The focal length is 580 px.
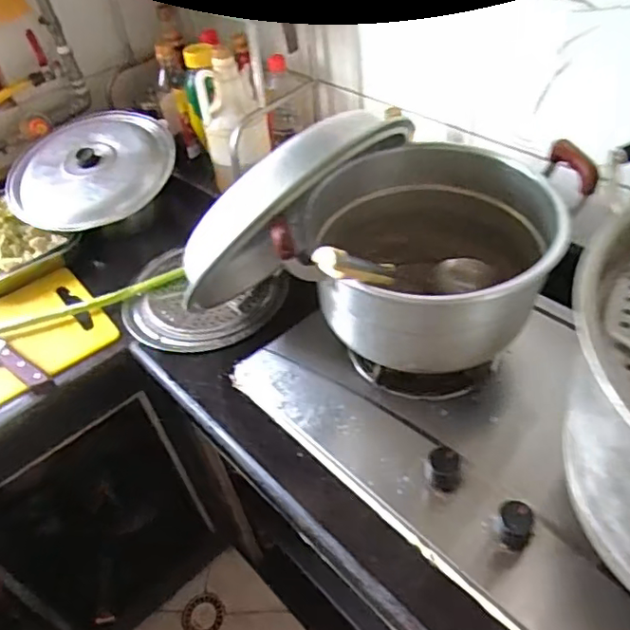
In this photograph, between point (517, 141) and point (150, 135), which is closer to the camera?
point (517, 141)

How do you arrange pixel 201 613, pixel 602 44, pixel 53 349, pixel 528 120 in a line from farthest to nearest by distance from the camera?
pixel 201 613 > pixel 53 349 > pixel 528 120 > pixel 602 44

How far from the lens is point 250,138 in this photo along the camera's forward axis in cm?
96.1

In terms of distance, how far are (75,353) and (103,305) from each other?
0.330ft

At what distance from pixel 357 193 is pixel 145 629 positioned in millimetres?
1131

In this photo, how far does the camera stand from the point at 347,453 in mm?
697

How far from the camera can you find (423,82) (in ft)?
2.876

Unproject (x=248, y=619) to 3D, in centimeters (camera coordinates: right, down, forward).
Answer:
(-15.4, 69.9, 133.0)

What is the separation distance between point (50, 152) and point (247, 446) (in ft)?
2.114

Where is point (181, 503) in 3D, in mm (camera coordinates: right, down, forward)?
(-325, 459, 1410)

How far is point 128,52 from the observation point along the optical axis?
3.649ft

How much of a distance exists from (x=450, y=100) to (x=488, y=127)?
0.245 ft

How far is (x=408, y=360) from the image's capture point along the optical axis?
2.110 feet

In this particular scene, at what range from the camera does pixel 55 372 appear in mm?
828

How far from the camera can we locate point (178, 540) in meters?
1.393

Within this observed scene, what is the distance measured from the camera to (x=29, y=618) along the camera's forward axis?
1.142 meters

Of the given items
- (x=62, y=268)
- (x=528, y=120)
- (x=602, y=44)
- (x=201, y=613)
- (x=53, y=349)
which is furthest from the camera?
(x=201, y=613)

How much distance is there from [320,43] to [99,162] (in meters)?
0.423

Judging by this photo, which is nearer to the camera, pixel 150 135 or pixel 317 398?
pixel 317 398

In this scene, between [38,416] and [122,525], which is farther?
[122,525]

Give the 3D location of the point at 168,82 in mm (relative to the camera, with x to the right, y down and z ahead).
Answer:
(-262, -417, 1036)

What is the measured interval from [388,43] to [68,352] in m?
0.666

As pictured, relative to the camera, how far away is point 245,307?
2.918 feet
